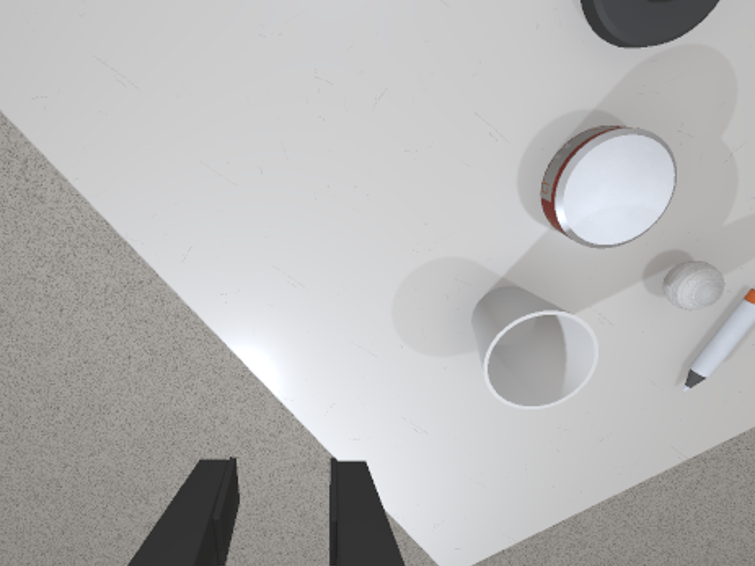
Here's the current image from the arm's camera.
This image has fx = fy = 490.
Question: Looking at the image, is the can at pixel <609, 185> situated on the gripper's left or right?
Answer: right

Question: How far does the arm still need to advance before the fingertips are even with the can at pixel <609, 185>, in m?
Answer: roughly 0.27 metres

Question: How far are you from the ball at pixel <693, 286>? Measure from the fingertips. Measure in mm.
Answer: roughly 401 millimetres

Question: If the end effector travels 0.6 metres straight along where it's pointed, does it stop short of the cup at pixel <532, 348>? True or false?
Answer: false

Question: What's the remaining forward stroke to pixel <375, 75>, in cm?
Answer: roughly 30 centimetres

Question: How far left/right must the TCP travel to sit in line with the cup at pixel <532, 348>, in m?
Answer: right: 0.18 metres

